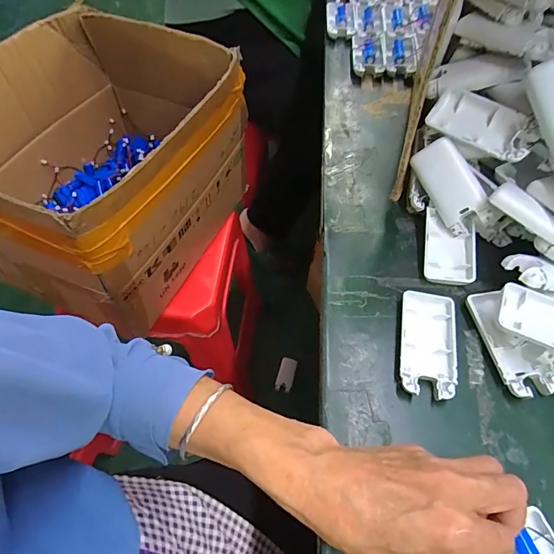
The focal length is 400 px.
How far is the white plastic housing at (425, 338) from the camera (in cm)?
34.6
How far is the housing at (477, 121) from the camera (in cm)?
36.3
